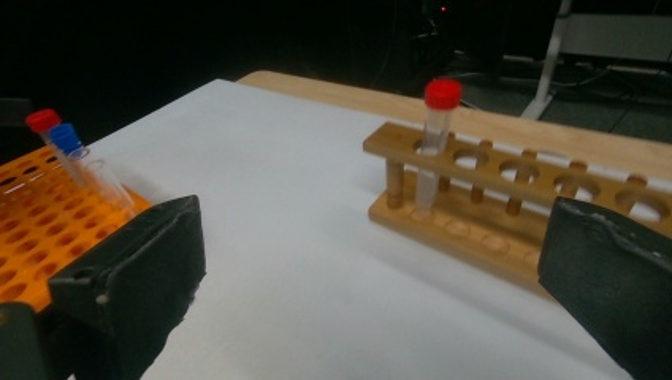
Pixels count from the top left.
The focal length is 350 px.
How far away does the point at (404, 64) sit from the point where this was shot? 64.2 in
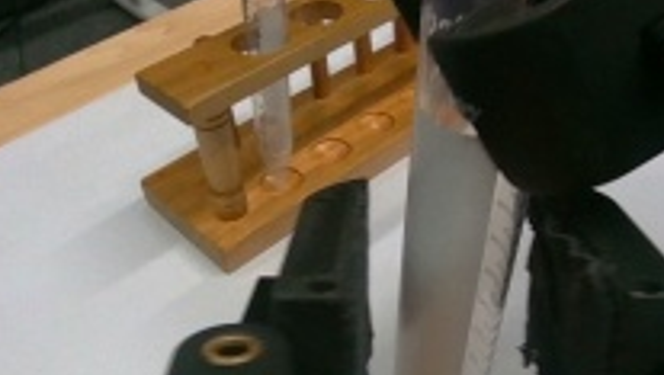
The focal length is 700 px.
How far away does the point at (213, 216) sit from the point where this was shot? 12.1 in
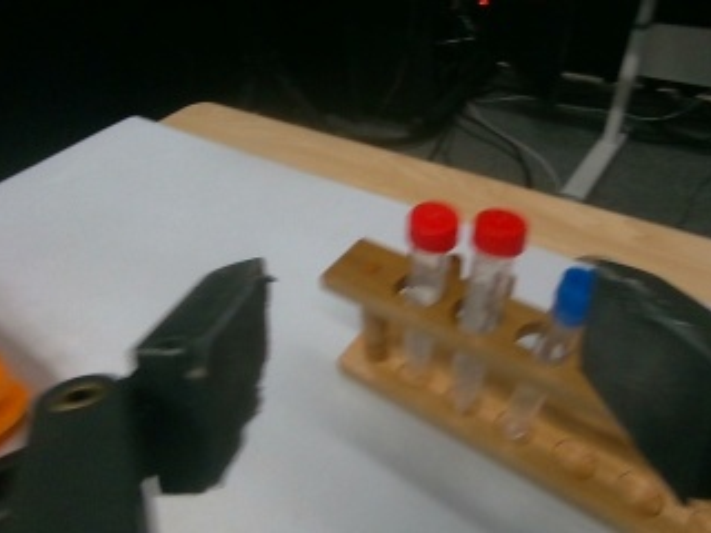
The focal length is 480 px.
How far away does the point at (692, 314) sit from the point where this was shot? 2.8 in
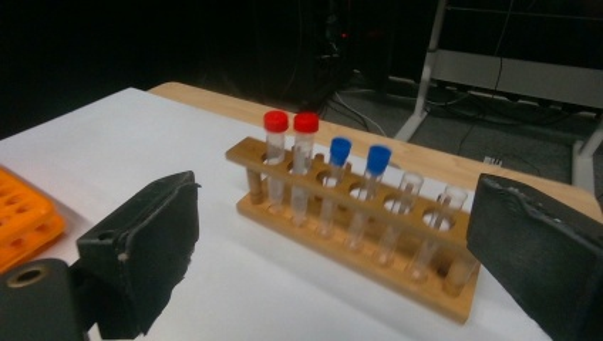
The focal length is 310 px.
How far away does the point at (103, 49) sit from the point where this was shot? 46.1 in
